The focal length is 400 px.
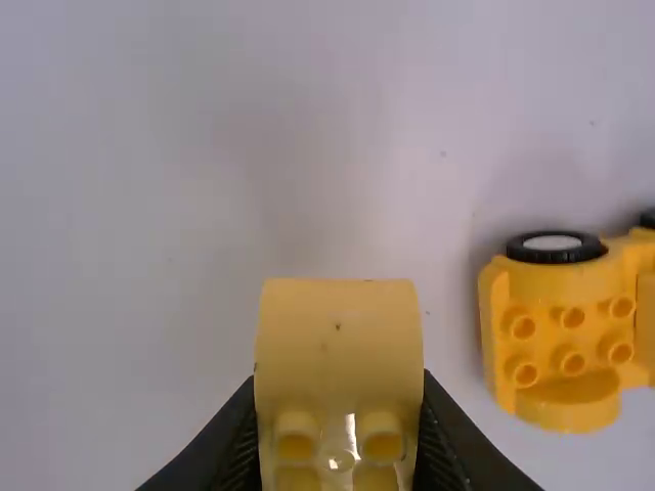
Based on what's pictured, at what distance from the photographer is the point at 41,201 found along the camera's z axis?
0.12 metres

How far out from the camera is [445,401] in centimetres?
7.5

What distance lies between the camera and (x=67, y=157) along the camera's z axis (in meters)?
0.12

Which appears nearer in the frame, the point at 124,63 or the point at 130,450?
the point at 124,63

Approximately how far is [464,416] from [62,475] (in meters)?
0.15

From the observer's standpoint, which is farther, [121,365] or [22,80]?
[121,365]

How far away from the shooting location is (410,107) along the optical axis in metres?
0.12

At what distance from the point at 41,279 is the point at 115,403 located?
0.05 meters

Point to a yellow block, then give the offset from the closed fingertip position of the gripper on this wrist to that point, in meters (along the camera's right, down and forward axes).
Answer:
[338, 333], offset (0.000, -0.018, -0.017)

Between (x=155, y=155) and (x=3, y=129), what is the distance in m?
0.04

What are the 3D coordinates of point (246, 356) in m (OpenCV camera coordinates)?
(-0.031, 0.037, 0.137)

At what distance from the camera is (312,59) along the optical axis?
11.6cm

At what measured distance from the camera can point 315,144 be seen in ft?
0.40

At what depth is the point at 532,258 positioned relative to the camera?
12.2cm

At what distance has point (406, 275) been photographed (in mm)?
137

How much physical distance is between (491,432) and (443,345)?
0.152ft

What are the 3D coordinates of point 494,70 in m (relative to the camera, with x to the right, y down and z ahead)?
(0.049, -0.056, 0.123)
